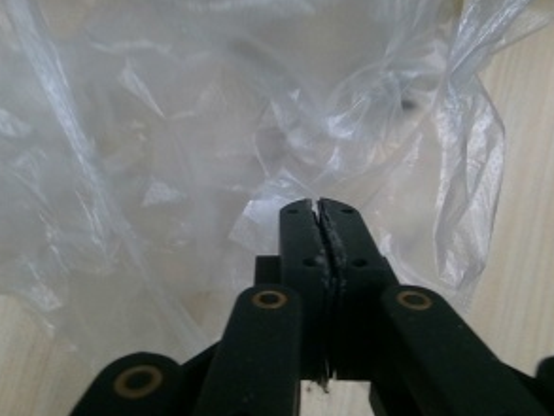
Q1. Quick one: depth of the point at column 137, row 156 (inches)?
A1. Roughly 5.2 inches from the viewpoint.

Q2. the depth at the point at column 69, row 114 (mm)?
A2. The point at column 69, row 114 sits about 128 millimetres away.

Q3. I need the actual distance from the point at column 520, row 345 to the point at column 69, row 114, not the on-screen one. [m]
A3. Somewhere around 0.188 metres.

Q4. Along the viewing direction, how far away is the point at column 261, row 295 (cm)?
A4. About 7.4 centimetres from the camera.

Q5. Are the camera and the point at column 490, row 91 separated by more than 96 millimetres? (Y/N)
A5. Y.

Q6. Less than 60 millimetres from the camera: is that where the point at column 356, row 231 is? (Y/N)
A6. N.

